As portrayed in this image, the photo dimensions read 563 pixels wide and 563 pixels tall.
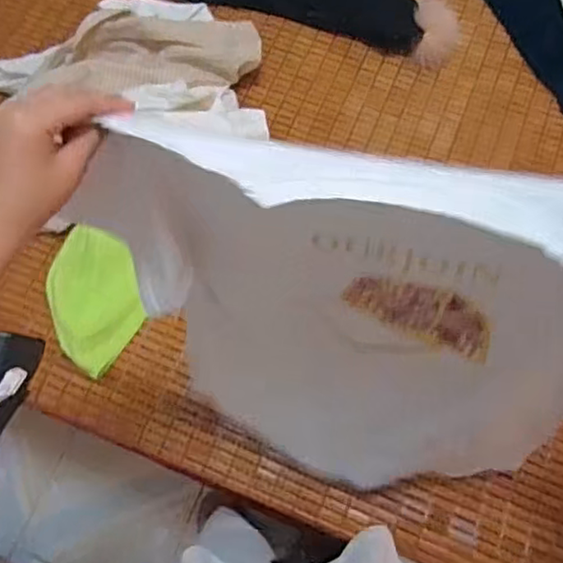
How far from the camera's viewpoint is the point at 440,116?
3.387 ft

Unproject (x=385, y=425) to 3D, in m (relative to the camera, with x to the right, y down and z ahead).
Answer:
(0.118, 0.161, 0.736)

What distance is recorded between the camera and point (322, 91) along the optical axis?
106.8 centimetres

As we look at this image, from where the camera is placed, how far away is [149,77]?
103.0cm

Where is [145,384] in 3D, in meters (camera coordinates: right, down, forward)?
(-0.189, 0.141, 0.912)

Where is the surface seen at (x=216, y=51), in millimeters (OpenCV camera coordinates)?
(-108, -385, 1038)

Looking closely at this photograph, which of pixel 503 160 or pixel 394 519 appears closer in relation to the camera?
pixel 394 519

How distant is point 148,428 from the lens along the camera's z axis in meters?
0.897

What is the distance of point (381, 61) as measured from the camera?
1076mm

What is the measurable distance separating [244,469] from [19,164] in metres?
0.596

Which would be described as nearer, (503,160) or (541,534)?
(541,534)

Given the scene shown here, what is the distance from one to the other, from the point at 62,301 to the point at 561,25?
0.949 metres

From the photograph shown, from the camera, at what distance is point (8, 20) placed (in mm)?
1155

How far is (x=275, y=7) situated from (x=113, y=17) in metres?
0.289

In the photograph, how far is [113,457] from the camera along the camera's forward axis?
1435mm

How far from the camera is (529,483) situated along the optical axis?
84.9 centimetres

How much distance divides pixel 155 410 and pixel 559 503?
54.7 centimetres

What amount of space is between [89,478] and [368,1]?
1117 mm

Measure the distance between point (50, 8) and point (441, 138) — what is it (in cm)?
76.3

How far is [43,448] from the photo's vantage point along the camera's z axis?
1.366 m

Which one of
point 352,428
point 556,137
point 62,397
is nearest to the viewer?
point 352,428

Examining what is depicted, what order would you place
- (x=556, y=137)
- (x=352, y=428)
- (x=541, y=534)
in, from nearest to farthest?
(x=352, y=428), (x=541, y=534), (x=556, y=137)
